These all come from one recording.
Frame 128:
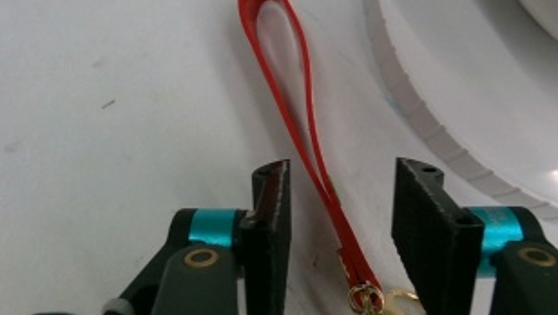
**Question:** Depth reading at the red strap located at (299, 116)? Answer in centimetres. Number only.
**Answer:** 13.4

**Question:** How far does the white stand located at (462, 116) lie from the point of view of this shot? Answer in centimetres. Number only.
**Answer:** 12.3

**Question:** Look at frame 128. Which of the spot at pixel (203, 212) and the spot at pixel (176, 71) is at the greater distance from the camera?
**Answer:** spot at pixel (176, 71)

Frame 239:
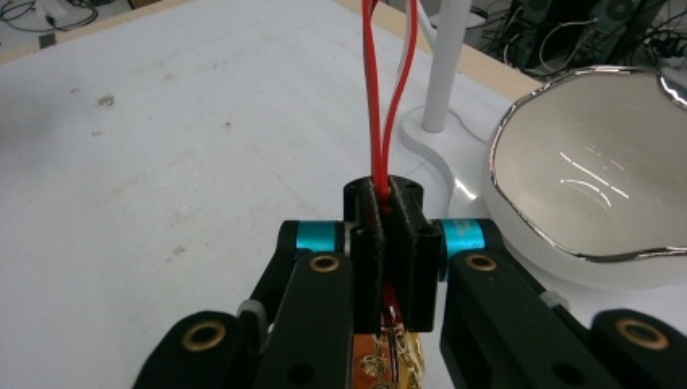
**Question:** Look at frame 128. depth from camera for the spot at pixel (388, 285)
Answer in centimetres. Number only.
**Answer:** 12.2

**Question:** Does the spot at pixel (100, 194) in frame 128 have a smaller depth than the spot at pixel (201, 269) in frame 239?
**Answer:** Yep

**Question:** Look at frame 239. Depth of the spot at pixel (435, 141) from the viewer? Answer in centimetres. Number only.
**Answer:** 31.3

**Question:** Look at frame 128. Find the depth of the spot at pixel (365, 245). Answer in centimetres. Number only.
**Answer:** 12.5

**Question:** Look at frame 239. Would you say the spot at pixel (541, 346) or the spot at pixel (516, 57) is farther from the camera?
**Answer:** spot at pixel (516, 57)

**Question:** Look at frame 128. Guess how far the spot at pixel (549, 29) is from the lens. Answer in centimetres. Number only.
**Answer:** 11.2

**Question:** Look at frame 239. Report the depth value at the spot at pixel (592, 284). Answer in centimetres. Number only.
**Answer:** 19.7

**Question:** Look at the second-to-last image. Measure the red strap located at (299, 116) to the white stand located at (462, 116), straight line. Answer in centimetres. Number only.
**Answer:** 5.3

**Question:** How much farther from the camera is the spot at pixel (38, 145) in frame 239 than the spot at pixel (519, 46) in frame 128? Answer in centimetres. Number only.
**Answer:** 22.3

